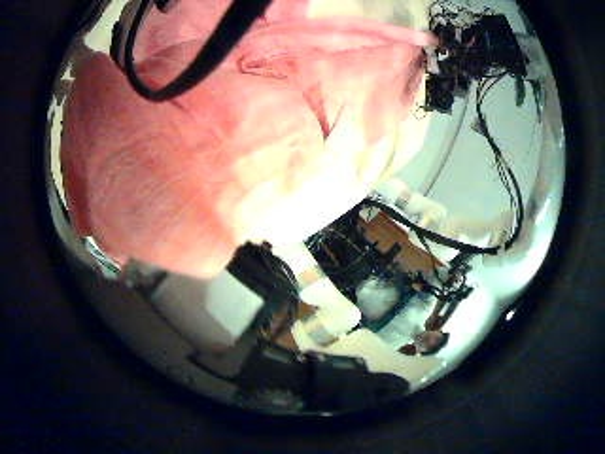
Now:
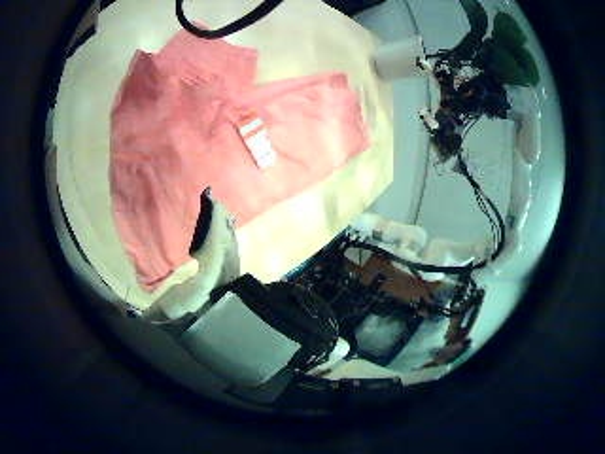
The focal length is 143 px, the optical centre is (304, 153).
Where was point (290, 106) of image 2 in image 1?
[354, 47]
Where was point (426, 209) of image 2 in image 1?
[441, 182]
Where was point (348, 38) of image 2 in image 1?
out of view
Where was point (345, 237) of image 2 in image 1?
[366, 198]
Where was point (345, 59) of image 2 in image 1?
[406, 5]
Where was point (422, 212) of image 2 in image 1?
[436, 185]
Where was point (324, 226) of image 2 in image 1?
[355, 190]
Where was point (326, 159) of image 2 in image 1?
[378, 121]
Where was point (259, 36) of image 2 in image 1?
out of view
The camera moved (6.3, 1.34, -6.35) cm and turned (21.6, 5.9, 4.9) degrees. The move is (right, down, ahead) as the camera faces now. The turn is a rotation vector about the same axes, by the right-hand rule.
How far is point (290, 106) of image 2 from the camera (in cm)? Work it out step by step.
Match in image 1: (354, 47)
Lens distortion: too large to triangulate
Estimated depth ~ 25.8 cm
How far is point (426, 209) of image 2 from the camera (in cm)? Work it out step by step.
Match in image 1: (441, 182)
Lens distortion: too large to triangulate
Estimated depth ~ 96.0 cm
